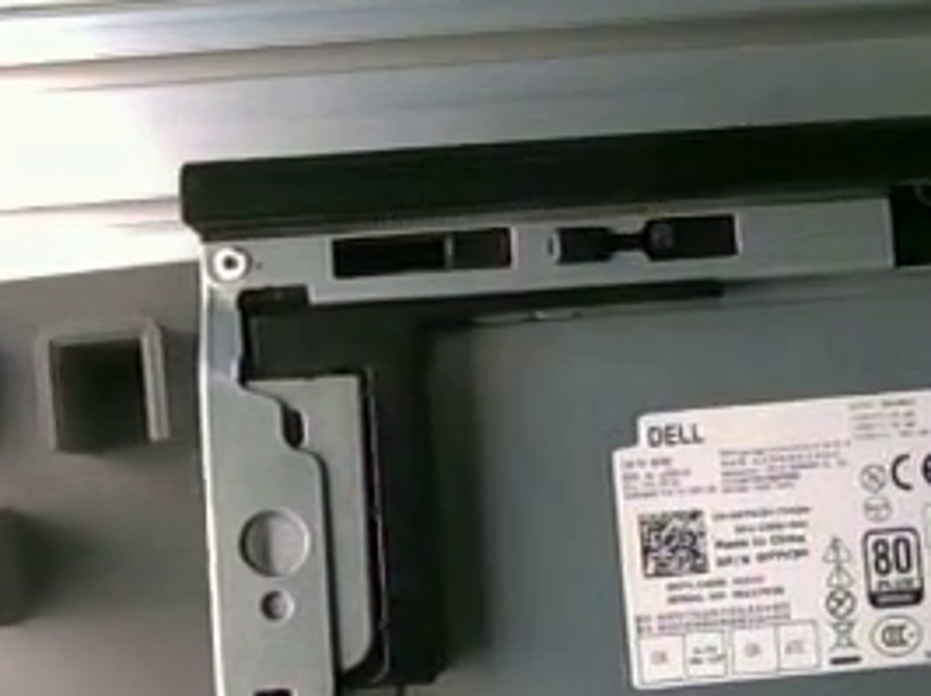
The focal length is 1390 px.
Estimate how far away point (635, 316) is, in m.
0.216
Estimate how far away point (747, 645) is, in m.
0.215
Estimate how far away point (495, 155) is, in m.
0.208
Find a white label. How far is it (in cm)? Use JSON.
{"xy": [925, 526], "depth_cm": 21.6}
